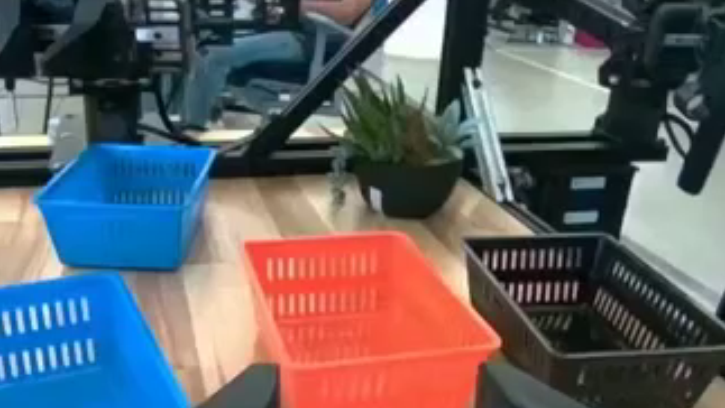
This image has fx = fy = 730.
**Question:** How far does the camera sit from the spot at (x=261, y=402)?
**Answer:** Its depth is about 0.086 meters.

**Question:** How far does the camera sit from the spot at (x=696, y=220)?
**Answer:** Its depth is about 3.439 meters.

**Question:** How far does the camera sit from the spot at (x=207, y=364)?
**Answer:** Its depth is about 0.437 meters.

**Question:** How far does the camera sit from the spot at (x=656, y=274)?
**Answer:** Its depth is about 0.479 meters.

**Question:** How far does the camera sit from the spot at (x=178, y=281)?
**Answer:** Its depth is about 0.542 meters.

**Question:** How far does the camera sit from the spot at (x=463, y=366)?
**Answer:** Its depth is about 0.370 meters.

